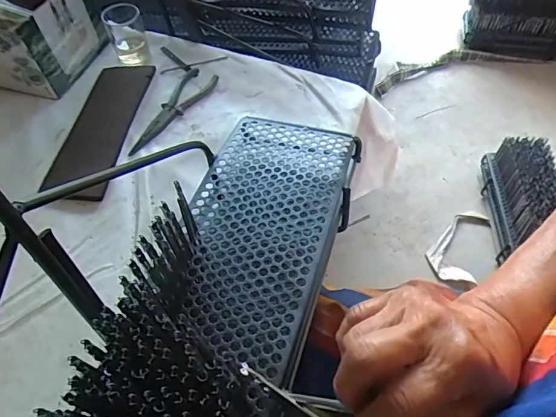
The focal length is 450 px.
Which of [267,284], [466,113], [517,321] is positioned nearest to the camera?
[517,321]

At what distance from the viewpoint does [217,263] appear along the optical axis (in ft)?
1.347

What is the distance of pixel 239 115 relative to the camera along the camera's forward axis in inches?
26.01

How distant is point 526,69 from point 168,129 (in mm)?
1456

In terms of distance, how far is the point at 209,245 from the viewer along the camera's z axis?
16.64 inches

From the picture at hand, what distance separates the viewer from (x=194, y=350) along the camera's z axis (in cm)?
29.2

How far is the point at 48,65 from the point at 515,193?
3.359ft

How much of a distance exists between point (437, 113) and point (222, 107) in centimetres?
101.0

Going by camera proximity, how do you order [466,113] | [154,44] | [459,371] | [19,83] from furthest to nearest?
[466,113]
[154,44]
[19,83]
[459,371]

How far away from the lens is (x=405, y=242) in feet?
3.777

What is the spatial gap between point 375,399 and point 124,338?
166mm

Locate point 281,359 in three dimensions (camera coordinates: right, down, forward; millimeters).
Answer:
(3, 119, 353)

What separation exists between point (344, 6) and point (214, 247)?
1.668 ft

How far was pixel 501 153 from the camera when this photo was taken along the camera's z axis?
119.4 cm

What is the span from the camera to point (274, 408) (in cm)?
33.2

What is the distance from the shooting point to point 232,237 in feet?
1.407

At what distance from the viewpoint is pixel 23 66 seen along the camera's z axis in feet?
2.139

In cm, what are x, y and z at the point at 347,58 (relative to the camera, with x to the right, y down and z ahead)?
(13.2, -28.6, 85.4)

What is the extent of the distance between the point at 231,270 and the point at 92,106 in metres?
0.392

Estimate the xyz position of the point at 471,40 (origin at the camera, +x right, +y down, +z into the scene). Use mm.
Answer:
(701, -609, 1625)

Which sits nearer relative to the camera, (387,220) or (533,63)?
(387,220)

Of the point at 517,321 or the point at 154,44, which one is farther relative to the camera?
the point at 154,44
